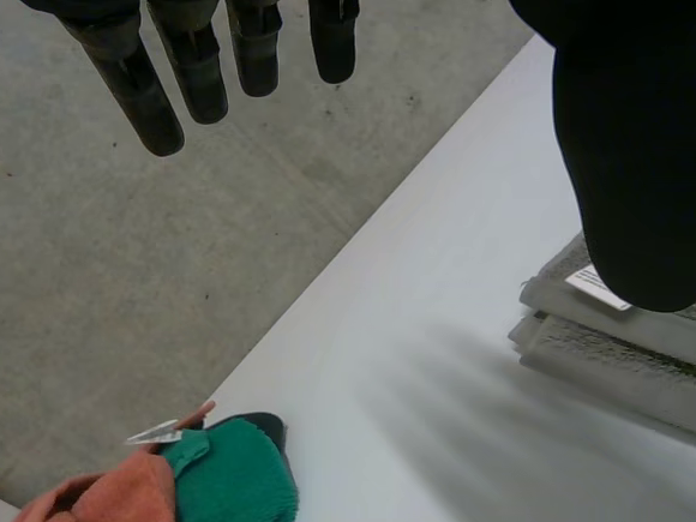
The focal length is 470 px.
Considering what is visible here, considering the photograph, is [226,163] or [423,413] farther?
[226,163]

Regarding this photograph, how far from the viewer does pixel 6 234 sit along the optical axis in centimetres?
57.0

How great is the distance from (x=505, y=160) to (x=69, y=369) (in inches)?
23.61

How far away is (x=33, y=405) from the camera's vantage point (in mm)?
605

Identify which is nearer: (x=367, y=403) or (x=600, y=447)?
(x=600, y=447)

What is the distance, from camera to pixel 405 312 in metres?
0.430

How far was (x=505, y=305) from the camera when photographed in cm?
33.5

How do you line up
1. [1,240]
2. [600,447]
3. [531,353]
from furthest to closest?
[1,240], [531,353], [600,447]

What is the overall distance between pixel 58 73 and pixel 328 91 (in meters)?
0.341

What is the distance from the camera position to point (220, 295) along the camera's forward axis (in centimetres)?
66.5

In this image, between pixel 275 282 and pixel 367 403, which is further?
pixel 275 282

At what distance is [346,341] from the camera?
0.476 metres

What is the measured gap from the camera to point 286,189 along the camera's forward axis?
0.675 meters

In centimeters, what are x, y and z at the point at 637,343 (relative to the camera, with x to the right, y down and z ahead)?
(14.7, 4.2, 23.7)

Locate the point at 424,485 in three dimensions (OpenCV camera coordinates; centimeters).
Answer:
(4.5, 13.2, 27.6)

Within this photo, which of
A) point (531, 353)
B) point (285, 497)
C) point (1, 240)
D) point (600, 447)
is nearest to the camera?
point (600, 447)

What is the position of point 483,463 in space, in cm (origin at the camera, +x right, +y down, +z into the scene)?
(7.4, 11.2, 25.8)

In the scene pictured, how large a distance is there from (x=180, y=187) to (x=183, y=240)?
7.1 cm

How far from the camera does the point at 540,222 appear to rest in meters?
0.374

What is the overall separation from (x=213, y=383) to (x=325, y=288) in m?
0.219

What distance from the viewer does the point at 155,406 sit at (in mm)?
656

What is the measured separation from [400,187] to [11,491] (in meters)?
0.670

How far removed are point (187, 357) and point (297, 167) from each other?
31.0 centimetres
